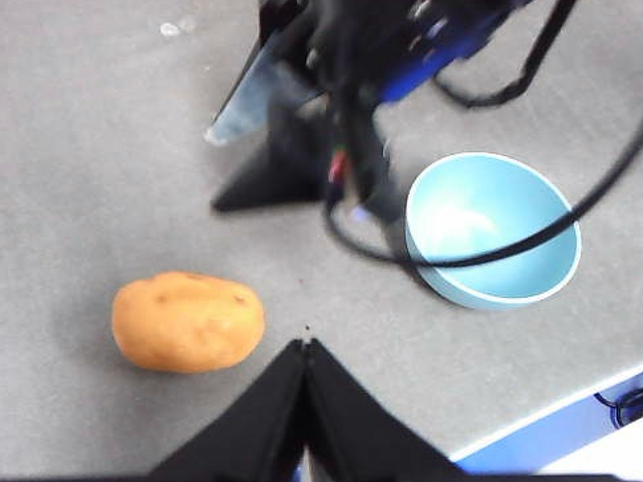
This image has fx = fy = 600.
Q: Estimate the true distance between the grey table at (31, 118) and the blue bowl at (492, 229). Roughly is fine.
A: 15 inches
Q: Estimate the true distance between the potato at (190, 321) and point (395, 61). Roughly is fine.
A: 7 inches
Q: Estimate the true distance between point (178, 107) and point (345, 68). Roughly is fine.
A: 11 inches
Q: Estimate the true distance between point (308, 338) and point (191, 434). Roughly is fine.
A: 4 inches
